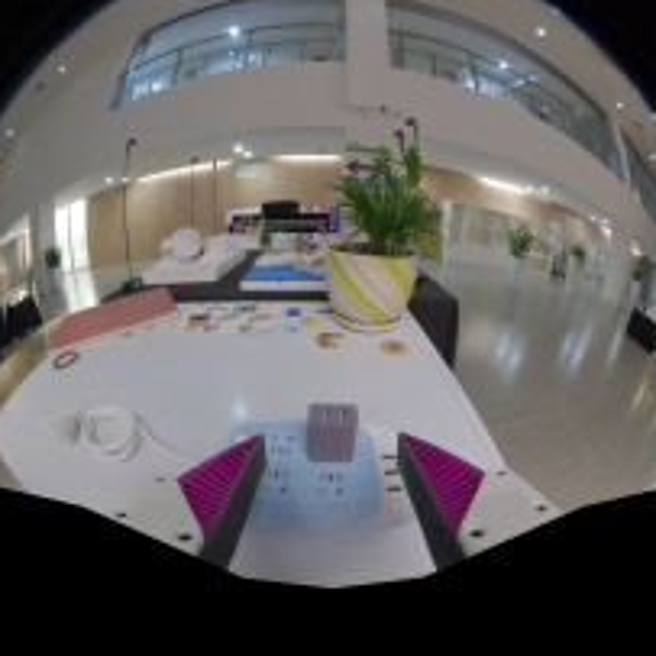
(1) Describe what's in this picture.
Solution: A gripper with two magenta-ribbed fingers reaches over a white table with a power strip, a plug-in cube and a potted plant, inside a large bright lobby.
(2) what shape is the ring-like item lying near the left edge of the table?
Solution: round, like a ring
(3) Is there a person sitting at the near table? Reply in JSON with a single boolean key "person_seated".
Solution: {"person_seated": false}
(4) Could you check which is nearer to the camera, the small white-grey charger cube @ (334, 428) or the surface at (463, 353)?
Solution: small white-grey charger cube @ (334, 428)
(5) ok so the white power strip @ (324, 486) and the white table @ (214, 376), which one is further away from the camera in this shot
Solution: white table
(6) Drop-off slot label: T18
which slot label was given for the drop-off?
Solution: T18
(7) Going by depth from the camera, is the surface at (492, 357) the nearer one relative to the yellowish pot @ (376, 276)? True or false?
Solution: False.
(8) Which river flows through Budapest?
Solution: The Danube
